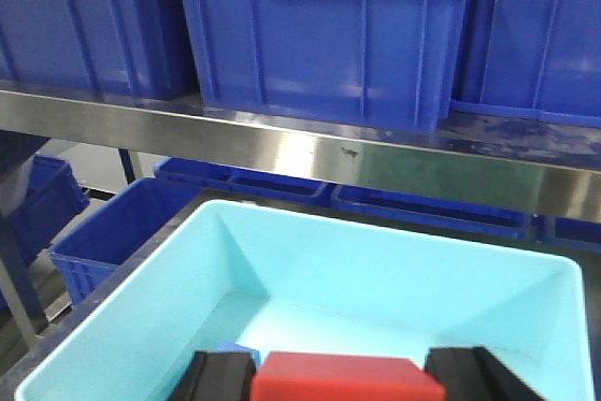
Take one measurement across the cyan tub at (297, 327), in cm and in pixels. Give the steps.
Actual span ~ 35.3 cm
Edge pixels: (48, 354), (584, 298)
Apparent span = sqrt((584 - 48)**2 + (354 - 298)**2) = 539 px
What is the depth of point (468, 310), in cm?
45.5
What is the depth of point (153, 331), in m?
0.42
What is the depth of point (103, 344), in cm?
36.5
